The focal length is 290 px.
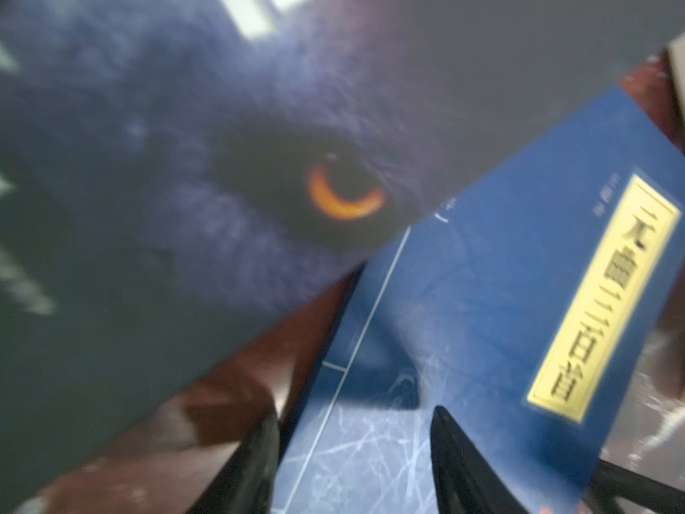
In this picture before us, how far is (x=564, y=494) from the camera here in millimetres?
120

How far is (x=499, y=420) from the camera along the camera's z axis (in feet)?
0.352

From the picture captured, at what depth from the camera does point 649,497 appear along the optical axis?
0.110 metres

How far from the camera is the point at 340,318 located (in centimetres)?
8.8

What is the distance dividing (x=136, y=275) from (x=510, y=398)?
0.412 feet

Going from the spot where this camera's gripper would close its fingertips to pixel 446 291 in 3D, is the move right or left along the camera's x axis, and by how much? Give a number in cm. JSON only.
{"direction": "right", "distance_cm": 3.0}

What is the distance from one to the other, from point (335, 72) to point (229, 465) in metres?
0.090

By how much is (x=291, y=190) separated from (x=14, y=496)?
0.286ft

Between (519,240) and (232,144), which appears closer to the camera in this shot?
(232,144)

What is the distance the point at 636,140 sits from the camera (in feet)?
0.335

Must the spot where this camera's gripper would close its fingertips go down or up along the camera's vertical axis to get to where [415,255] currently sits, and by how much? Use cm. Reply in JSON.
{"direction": "up", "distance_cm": 5.0}

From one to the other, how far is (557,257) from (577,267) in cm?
1.1

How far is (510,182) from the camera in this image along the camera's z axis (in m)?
0.092

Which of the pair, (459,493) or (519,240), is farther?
(519,240)

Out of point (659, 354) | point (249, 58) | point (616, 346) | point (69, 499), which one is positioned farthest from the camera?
point (659, 354)

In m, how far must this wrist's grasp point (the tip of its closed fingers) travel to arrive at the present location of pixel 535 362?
0.072

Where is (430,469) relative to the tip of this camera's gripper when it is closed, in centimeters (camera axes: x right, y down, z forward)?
(2.8, 2.2, 0.8)

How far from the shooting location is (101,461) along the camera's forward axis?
85 mm

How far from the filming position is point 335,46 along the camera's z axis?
63mm

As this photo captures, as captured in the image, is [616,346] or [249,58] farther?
[616,346]

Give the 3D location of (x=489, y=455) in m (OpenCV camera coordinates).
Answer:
(0.057, 0.071, 0.108)

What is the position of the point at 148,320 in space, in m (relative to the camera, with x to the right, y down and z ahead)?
(-0.042, 0.013, 0.065)

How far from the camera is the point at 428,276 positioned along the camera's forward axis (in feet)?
0.300

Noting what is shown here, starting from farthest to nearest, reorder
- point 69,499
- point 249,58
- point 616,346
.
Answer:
point 616,346
point 69,499
point 249,58

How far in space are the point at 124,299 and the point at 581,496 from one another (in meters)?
0.187

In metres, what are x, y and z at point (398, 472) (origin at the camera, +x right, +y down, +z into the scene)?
(0.020, 0.071, 0.101)

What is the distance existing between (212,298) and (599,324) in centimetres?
14.1
